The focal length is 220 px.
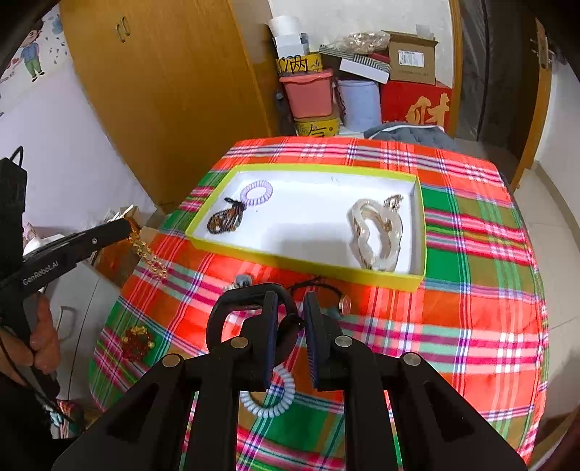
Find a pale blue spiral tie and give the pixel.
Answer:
(270,395)

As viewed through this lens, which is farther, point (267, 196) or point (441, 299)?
point (267, 196)

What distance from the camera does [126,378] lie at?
0.620ft

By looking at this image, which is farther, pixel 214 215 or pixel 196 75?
pixel 196 75

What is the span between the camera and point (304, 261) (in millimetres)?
212

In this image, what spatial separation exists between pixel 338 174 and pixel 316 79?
71.6cm

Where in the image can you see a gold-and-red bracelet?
(137,342)

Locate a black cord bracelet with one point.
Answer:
(319,286)

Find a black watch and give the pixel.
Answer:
[251,312]

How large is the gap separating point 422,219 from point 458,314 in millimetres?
110

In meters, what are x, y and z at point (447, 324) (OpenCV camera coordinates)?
(0.155, 0.079, 0.166)

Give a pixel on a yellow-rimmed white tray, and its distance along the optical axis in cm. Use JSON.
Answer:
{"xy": [301, 263], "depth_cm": 21.7}

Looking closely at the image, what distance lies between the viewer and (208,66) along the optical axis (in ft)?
1.72

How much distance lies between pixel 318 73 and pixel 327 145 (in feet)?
2.06

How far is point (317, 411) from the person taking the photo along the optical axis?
5.93 inches

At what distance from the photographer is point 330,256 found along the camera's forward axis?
0.796ft

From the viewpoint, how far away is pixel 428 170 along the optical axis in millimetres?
300

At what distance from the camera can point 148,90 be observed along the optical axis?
576 mm

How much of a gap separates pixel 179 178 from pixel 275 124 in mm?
533

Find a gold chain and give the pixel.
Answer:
(148, 255)

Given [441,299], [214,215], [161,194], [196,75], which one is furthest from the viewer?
[161,194]

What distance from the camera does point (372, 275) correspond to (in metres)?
0.19

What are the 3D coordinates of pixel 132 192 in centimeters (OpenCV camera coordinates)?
(-86.5, -28.1, 100.1)
